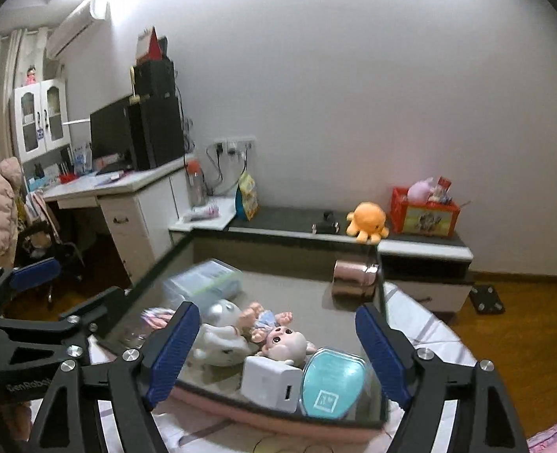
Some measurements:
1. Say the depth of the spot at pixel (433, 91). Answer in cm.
87.6
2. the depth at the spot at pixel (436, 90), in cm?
86.6
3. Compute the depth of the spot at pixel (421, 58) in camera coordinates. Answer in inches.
32.0
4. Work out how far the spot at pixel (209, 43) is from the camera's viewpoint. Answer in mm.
1005
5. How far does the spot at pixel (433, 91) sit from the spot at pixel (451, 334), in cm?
117.5
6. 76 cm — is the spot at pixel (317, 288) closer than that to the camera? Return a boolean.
True
